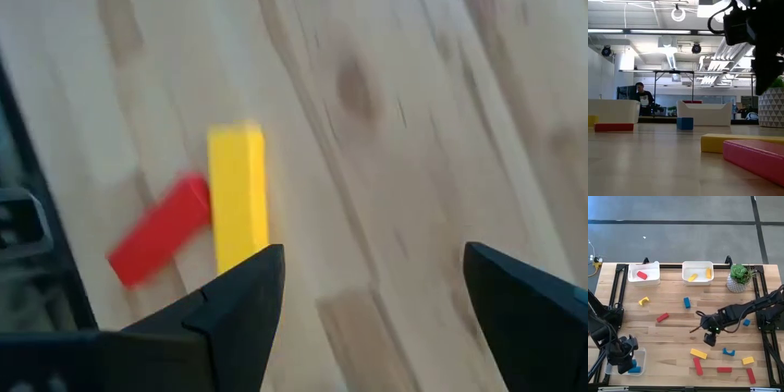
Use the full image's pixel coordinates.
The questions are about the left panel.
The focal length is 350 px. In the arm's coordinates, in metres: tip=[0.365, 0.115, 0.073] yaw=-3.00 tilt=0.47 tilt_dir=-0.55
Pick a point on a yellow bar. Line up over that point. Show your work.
Yellow bar: at (237, 190)
Where the gripper would land: (420, 224)
Error right in the picture: about -0.096 m
Error up in the picture: about 0.016 m
Picture right, in the arm's axes = (cos(yaw), sin(yaw)) = (cos(-3.00), sin(-3.00)) = (-0.990, -0.141)
Picture up, in the arm's axes = (-sin(yaw), cos(yaw)) = (0.141, -0.990)
Move = error right * picture right + error up * picture up = -0.096 * (-0.990, -0.141) + 0.016 * (0.141, -0.990) = (0.097, -0.002) m
Target = tip + move = (0.365, 0.115) + (0.097, -0.002) = (0.462, 0.113) m
Distance to move = sqrt(0.097^2 + (-0.002)^2) = 0.097 m
Lined up before moving (within 0.02 m)? 0.097 >= 0.02, so no
